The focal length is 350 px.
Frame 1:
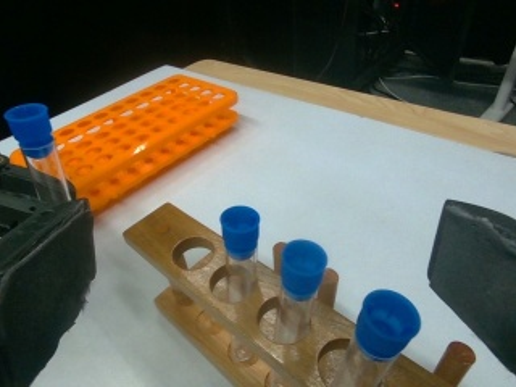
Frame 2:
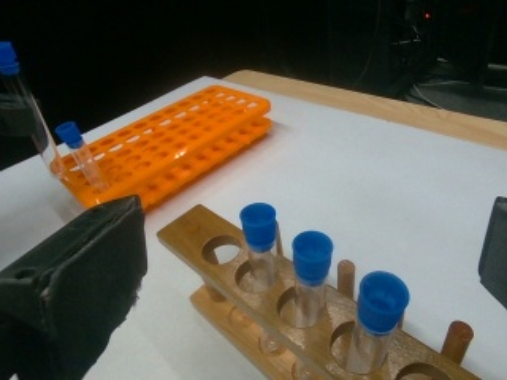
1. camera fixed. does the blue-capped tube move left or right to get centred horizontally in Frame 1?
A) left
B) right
B) right
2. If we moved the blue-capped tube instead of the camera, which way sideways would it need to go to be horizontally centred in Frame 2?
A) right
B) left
B) left
